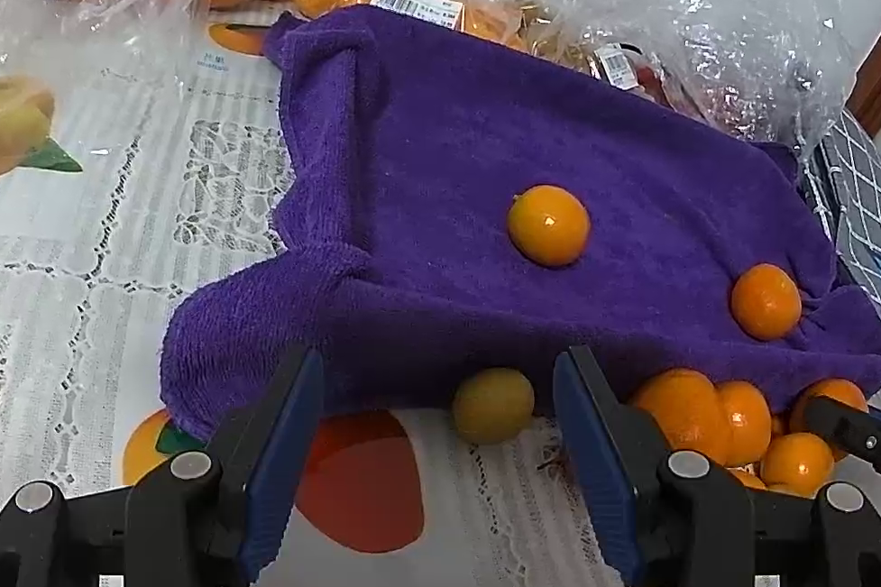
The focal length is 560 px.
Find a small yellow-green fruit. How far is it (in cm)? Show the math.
Location: (495, 398)
Endpoints: (452, 406), (533, 406)
Size in pixels = 533 − 452 = 81 px
True size ≈ 2.4 cm
Depth = focal length × true size ÷ size in pixels = 560 × 2.4 ÷ 81 = 16.6 cm
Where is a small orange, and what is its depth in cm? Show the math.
Location: (546, 215)
Endpoints: (510, 206), (585, 243)
Size in pixels = √((585 − 510)² + (243 − 206)²) = 84 px
True size ≈ 3.5 cm
Depth = focal length × true size ÷ size in pixels = 560 × 3.5 ÷ 84 = 23.3 cm
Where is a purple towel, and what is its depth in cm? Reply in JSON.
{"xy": [415, 130], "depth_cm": 27.6}
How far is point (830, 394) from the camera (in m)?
0.197
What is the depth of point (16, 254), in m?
0.145
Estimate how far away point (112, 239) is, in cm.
16.6
